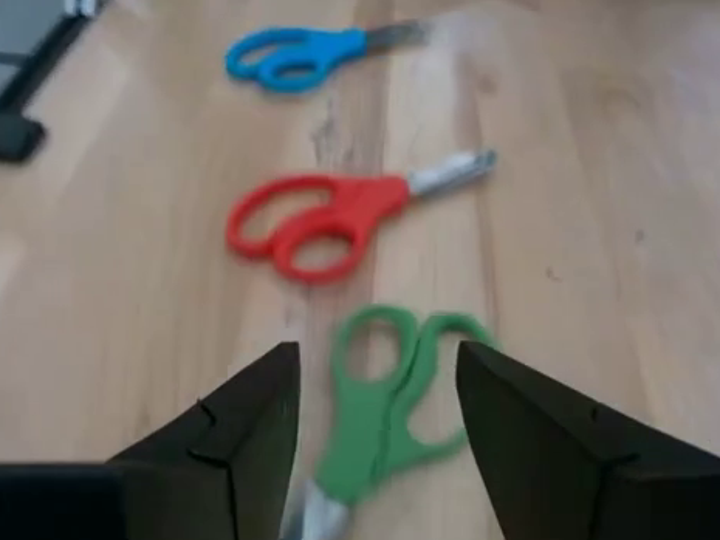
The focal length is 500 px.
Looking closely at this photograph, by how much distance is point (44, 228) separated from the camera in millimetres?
179

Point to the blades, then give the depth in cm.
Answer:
(315,512), 13.0 cm

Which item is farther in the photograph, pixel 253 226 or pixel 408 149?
pixel 408 149

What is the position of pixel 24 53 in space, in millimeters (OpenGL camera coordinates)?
(-168, 108, -239)

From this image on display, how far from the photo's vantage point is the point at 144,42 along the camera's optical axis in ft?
0.82

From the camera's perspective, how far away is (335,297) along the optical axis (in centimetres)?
17.0

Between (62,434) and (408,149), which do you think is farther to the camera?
(408,149)

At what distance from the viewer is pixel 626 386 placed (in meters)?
0.16

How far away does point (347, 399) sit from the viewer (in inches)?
5.86

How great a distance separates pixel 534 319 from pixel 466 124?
0.10m

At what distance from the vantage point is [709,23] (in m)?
0.30

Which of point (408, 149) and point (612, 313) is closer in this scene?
point (612, 313)

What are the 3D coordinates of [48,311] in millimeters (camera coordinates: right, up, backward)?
(-104, -14, -159)

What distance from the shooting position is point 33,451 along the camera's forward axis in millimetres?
134

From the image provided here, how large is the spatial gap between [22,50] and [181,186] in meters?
0.13

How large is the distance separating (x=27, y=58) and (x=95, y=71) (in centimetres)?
3.8

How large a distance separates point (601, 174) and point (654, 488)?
0.19m

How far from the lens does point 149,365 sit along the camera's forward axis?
15.1cm
